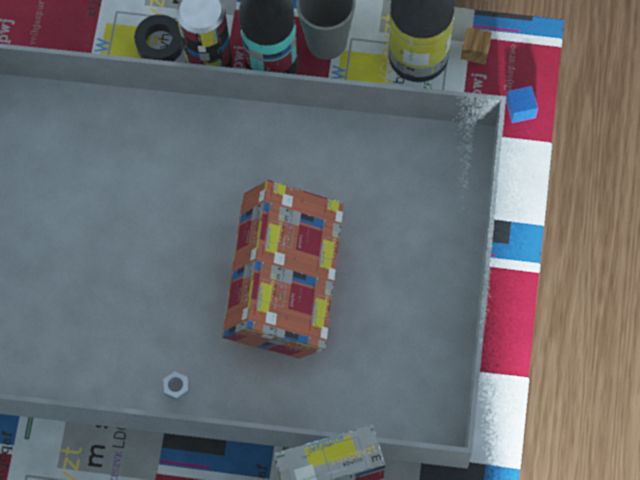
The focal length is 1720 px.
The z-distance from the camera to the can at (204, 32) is 1.85 m.
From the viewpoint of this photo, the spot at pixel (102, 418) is 1.81 m away.
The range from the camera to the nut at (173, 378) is 1.85 m.
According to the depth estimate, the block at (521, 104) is 1.93 m from the camera.
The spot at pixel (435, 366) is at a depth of 1.86 m.
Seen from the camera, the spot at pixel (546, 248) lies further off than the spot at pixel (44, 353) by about 0.70 m.
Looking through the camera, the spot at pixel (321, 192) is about 1.93 m away.
